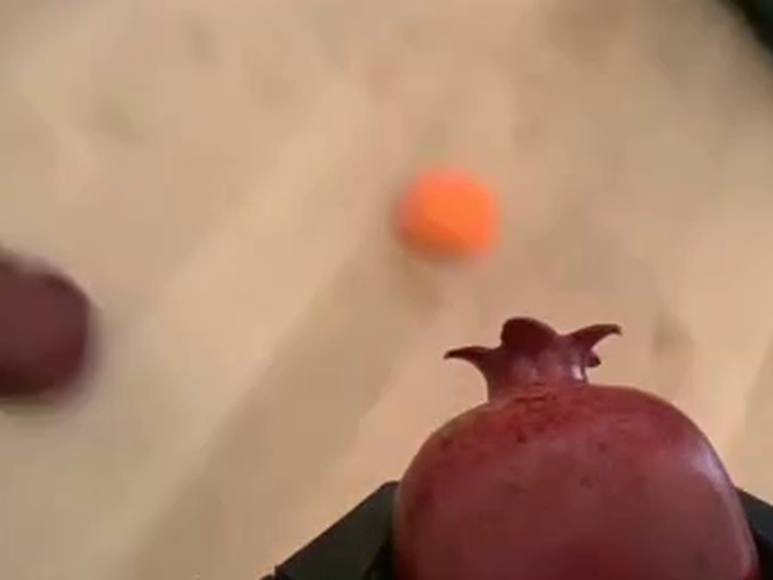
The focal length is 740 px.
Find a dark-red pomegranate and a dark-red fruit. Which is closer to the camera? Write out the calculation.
Dark-red pomegranate: at (576, 578), depth ≈ 7.5 cm
Dark-red fruit: at (19, 309), depth ≈ 22.7 cm
Comparison: 7.5 < 22.7
Answer: dark-red pomegranate
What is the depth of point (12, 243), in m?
0.26
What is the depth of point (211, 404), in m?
0.29
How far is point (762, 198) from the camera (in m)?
0.46
